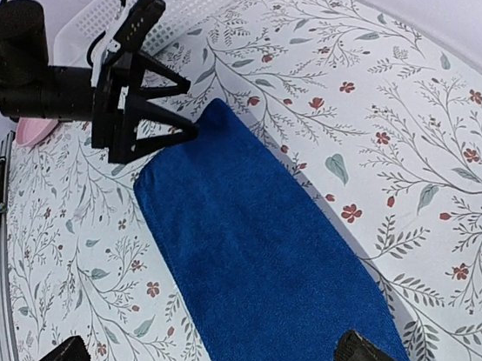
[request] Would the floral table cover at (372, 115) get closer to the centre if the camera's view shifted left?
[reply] no
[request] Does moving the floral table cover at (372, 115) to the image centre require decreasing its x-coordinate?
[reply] yes
